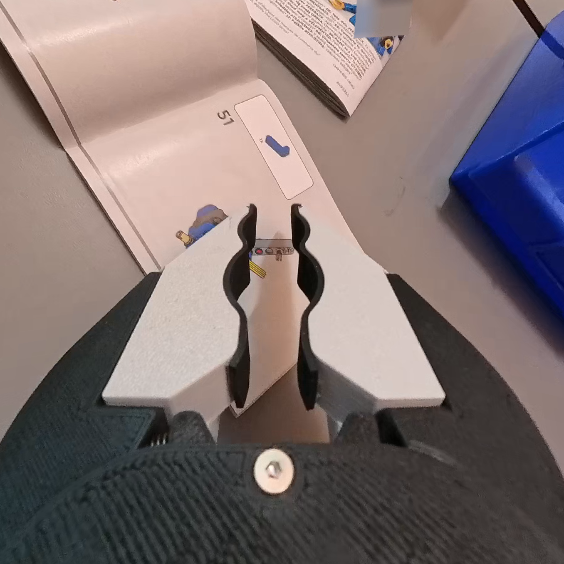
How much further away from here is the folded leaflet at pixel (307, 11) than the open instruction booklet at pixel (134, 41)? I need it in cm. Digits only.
6
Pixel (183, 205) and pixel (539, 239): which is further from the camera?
pixel (539, 239)
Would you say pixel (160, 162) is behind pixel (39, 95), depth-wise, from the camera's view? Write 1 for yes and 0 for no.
1
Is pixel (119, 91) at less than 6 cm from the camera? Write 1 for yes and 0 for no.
0
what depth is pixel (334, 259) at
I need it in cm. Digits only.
10
